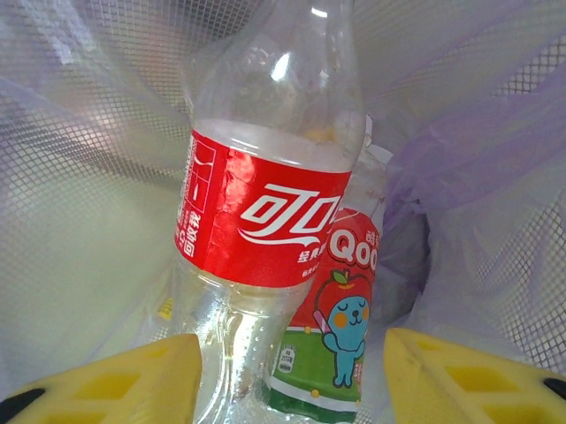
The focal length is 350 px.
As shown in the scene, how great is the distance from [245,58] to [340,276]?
0.433 ft

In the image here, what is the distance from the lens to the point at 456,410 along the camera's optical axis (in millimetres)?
55

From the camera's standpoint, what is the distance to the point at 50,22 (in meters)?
0.140

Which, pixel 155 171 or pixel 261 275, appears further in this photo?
pixel 155 171

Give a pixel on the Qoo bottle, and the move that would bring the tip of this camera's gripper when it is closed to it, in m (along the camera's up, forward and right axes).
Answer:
[343,318], offset (-0.024, 0.103, 0.031)

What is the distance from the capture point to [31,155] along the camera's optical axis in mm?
166

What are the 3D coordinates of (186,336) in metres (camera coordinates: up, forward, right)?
(-0.031, 0.086, -0.025)

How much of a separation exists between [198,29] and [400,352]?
167 mm

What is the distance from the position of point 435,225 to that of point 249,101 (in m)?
0.255

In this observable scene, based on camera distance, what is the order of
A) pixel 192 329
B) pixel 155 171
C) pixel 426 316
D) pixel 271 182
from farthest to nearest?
pixel 426 316
pixel 155 171
pixel 192 329
pixel 271 182

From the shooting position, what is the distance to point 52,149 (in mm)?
174

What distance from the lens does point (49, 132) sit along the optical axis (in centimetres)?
16.9

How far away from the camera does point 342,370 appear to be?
189 millimetres

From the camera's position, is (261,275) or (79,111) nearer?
(261,275)

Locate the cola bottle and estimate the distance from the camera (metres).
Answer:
(265,221), 0.113 metres

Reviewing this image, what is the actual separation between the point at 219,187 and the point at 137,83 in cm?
11.0

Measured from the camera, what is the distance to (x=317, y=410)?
0.594 feet

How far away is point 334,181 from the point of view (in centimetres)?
11.8

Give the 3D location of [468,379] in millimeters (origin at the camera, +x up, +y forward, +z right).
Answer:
(-35, 71, 38)
